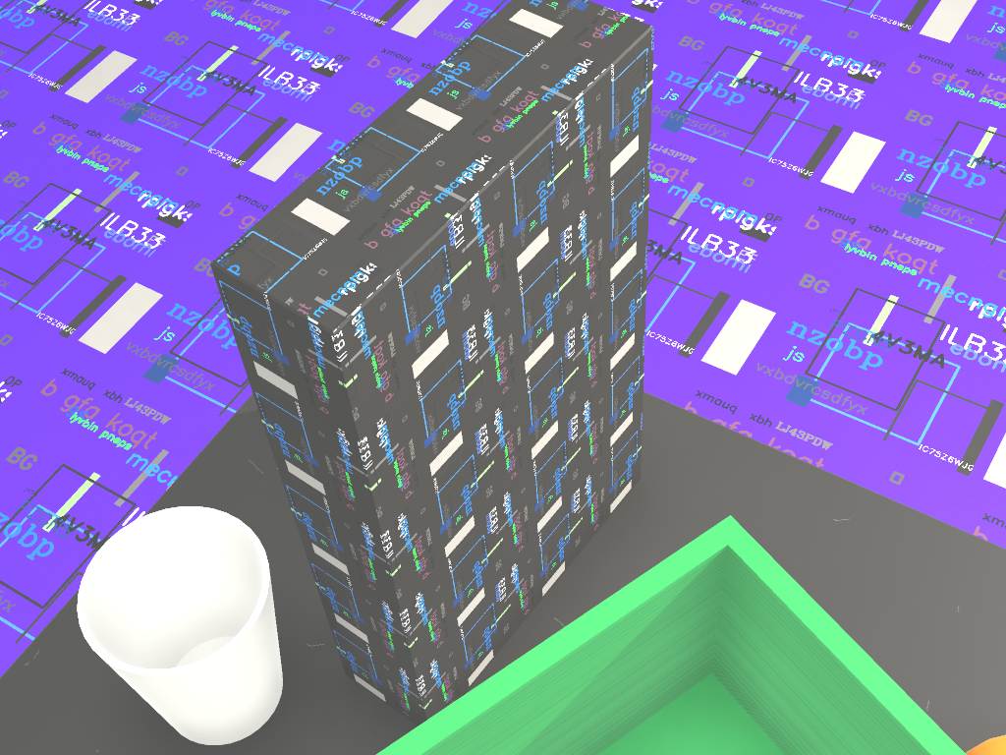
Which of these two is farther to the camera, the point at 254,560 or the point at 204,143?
the point at 204,143

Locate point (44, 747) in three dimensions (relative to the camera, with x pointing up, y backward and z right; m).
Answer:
(-0.176, -0.665, -0.219)

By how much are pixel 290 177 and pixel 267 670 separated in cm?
163.5

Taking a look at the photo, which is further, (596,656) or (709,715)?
(709,715)

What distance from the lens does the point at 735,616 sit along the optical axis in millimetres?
605

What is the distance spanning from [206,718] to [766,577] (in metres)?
0.26

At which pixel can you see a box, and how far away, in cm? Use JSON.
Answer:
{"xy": [459, 342], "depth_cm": 49.6}

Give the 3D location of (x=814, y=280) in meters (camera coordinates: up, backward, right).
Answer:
(0.138, -1.991, 0.445)

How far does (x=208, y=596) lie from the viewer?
66.8 cm

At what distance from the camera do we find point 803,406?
73.06 inches

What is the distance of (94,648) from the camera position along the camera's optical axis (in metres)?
0.58

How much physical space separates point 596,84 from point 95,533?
57.25 inches

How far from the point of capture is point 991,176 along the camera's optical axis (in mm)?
2098

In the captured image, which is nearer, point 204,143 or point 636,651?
point 636,651

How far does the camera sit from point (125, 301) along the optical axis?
6.718 ft

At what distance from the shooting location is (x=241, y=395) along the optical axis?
1925mm

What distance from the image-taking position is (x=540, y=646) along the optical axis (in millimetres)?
549

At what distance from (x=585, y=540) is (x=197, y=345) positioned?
136.9 centimetres
